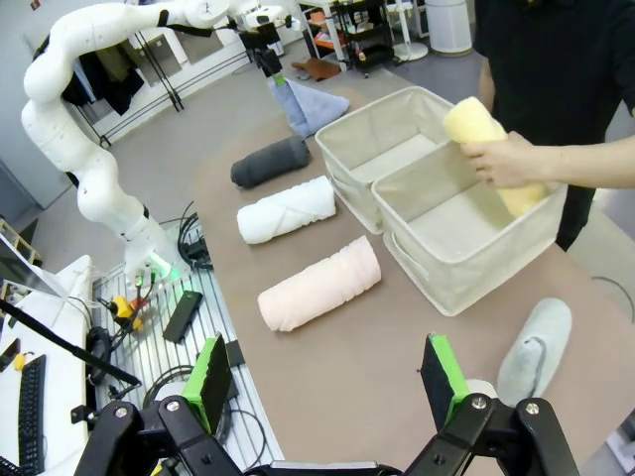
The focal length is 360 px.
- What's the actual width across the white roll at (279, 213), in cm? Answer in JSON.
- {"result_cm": 8.4}
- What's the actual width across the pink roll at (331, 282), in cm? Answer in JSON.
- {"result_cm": 8.1}
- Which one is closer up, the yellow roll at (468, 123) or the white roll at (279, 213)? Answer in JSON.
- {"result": "yellow roll"}
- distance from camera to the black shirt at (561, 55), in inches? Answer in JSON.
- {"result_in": 18.0}
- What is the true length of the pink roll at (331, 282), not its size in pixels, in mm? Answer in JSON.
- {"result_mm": 212}
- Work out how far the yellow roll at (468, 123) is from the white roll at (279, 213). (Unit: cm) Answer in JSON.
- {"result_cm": 40.7}
